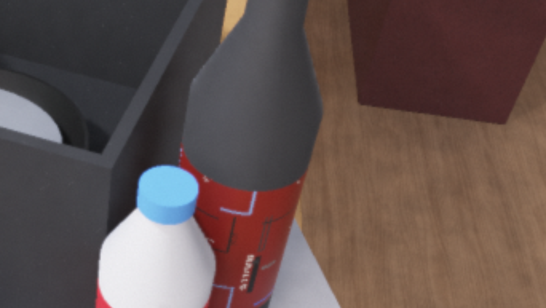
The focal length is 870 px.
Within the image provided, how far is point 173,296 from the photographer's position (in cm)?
44.9

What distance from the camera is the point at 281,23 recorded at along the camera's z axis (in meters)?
0.446

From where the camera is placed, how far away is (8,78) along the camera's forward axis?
2.286ft

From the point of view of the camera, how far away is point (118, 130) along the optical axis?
0.478m

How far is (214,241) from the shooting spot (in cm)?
51.7

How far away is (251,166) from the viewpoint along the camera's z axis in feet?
1.567

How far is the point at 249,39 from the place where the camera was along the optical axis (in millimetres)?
454
